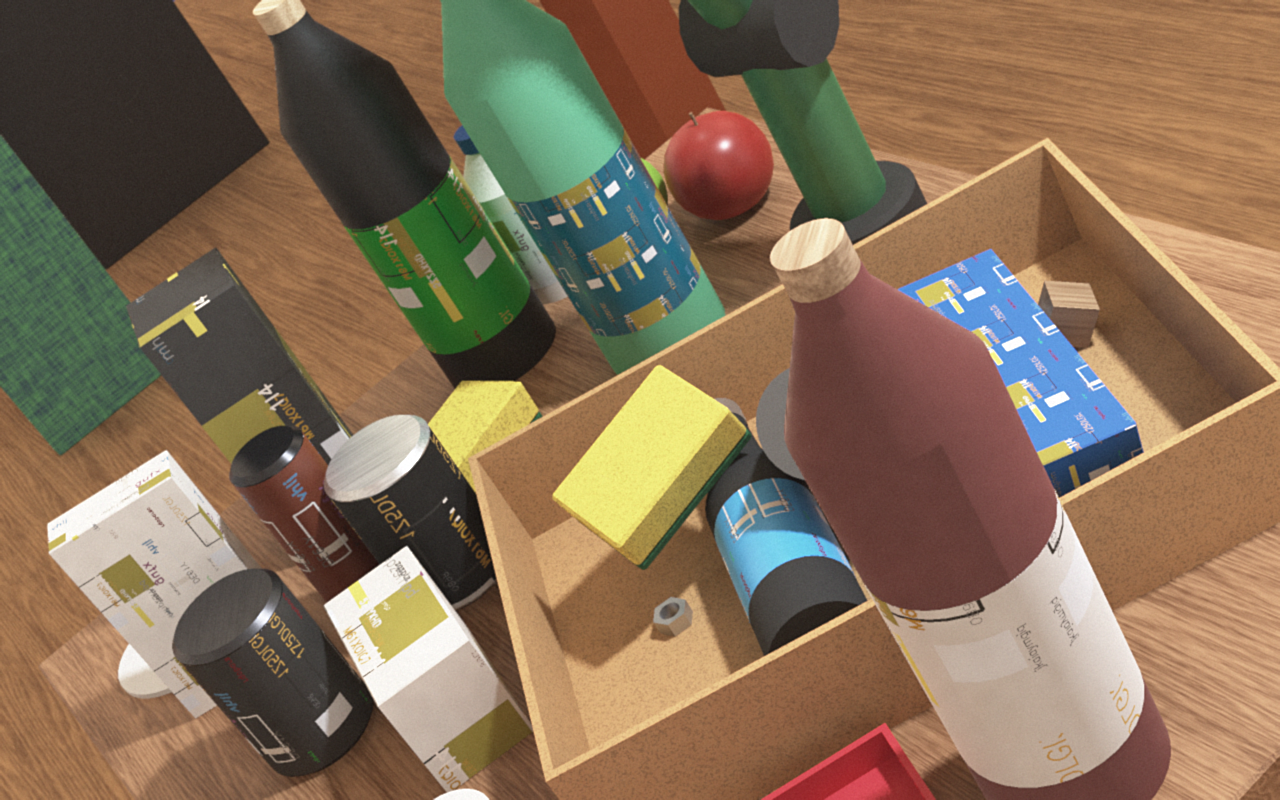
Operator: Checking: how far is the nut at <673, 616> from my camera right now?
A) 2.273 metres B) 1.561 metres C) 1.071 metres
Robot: C
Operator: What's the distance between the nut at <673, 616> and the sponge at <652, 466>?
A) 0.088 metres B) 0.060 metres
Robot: A
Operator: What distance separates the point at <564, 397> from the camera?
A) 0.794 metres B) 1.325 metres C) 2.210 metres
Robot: B
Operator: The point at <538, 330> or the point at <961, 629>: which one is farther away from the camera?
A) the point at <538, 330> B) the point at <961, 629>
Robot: A
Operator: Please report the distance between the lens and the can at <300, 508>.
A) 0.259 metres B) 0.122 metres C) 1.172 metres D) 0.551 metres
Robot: C
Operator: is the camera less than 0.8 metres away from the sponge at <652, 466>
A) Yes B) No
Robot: B
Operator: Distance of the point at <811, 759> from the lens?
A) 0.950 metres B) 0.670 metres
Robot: A
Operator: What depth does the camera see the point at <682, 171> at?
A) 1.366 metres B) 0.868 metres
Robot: A
